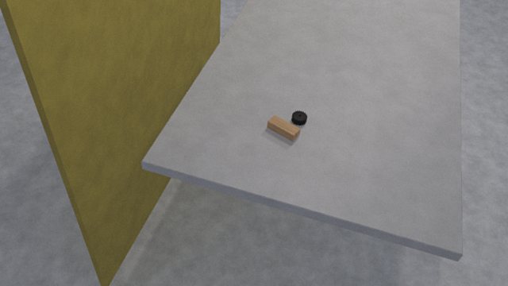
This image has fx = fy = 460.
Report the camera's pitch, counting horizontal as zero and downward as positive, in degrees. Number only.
46
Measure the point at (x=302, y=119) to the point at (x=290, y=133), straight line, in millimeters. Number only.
67
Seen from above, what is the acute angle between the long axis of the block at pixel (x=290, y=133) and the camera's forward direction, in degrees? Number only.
58
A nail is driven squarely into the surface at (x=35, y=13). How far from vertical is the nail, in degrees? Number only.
90
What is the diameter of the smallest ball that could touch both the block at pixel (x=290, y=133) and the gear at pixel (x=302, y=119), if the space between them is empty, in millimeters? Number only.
25
